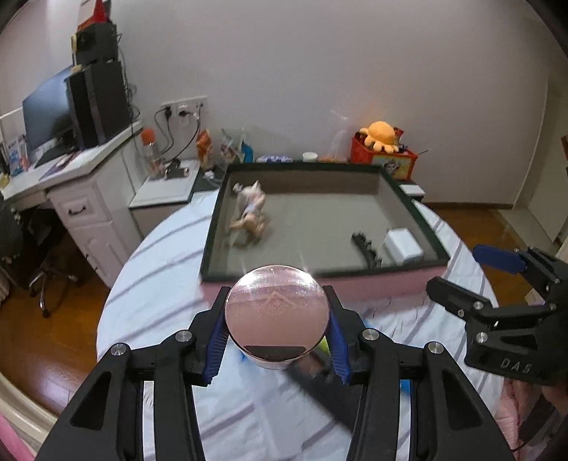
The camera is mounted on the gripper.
Looking at this photo, is the white rectangular block at 403,244 or the white desk at 83,196 farther from where the picture was taken? Answer: white desk
From the camera, how far is the round table at 161,285? Give it in millimeters. A rough figure will do. Answer: 241
How much distance separates the camera from the round rose-gold tin at 275,313? Give it in millimeters. A rough figure will do. Answer: 90
Determine whether the point at 339,204 or the small pig figurine at 250,213 is closer to the camera. Answer: small pig figurine at 250,213
I'm trying to tell which is farther from the camera, the point at 344,117 or the shallow box at 408,281. Answer: point at 344,117
Work out how far the round table at 161,285 is from the wall socket at 182,105. Give it in millimeters. A rough figure will do. Answer: 1028
Order the black hair clip at 366,246 and the point at 292,140 by distance to the camera: which is closest? Answer: black hair clip at 366,246
depth from camera for the orange plush octopus at 381,136
Give it in millimeters. A rough figure will do. Answer: 981
